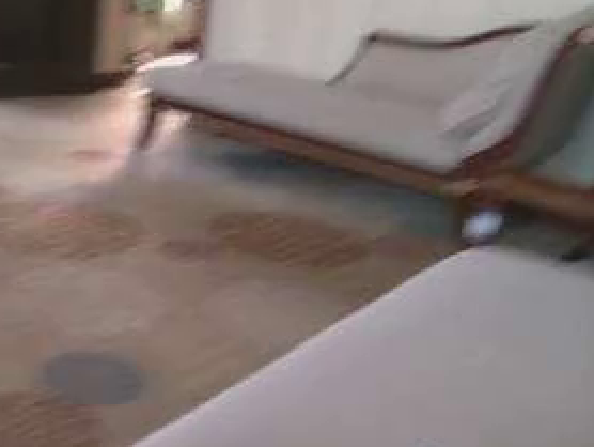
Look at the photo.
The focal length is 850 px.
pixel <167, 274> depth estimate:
2.43 metres
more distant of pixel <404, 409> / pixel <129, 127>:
pixel <129, 127>
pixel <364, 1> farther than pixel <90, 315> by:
1.82 metres
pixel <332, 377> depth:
1.07 metres
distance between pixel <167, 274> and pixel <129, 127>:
1.88 metres
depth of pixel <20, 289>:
2.16 metres
